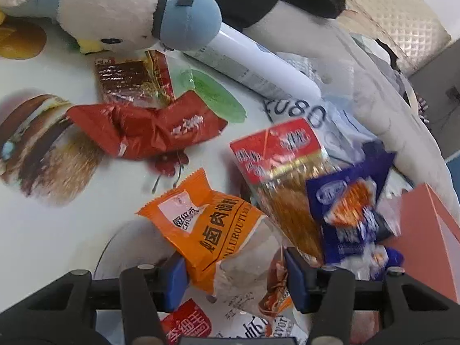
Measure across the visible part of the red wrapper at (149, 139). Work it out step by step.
True size ~ 4.1 cm
Endpoints: (145, 107), (152, 158)
Size in the image = sqrt((152 - 145)**2 + (158 - 107)**2) = 51 px
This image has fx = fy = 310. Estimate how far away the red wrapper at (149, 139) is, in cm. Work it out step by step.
Depth = focal length * true size / size in the image = 310 * 4.1 / 51 = 24.9 cm
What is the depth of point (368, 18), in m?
1.475
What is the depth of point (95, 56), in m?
0.259
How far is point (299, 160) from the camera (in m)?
0.307
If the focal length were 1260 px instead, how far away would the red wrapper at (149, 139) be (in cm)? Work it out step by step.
Depth = focal length * true size / size in the image = 1260 * 4.1 / 51 = 101.3 cm
